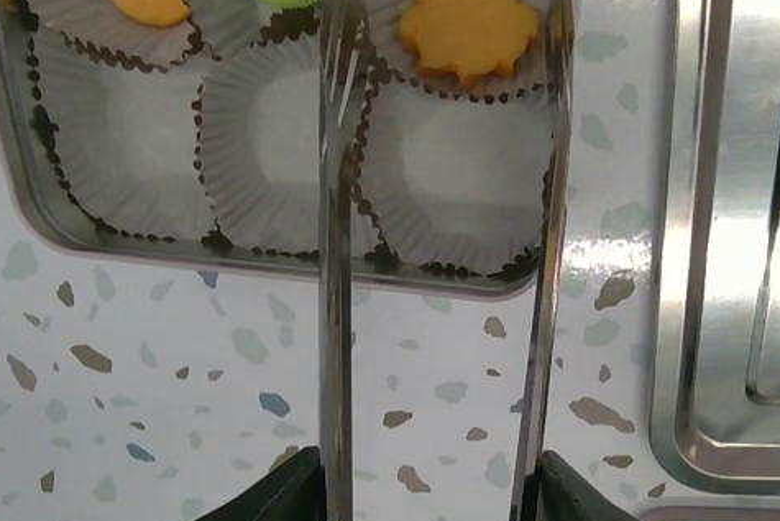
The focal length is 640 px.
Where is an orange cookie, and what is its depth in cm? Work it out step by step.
Location: (467, 28)
Opposite edges: (410, 8), (527, 46)
Size in the image = √((527 - 410)² + (46 - 8)²) = 123 px
True size ≈ 4.0 cm
Depth = focal length × true size / size in the image = 640 × 4.0 / 123 = 20.8 cm
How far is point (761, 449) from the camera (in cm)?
28.3
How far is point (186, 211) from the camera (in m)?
0.251
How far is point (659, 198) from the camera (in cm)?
24.1
